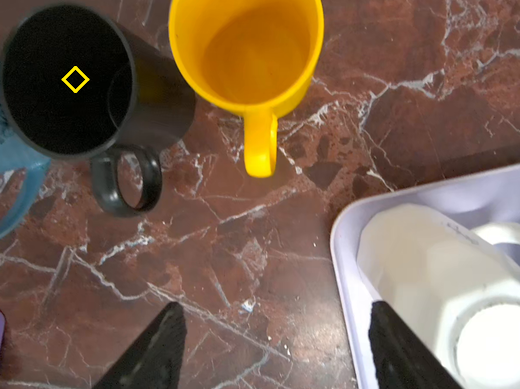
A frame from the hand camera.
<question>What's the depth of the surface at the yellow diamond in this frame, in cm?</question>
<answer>21</answer>
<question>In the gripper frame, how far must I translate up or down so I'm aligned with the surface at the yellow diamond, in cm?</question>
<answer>4 up</answer>
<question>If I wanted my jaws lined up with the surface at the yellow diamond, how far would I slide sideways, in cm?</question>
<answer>14 to the left</answer>
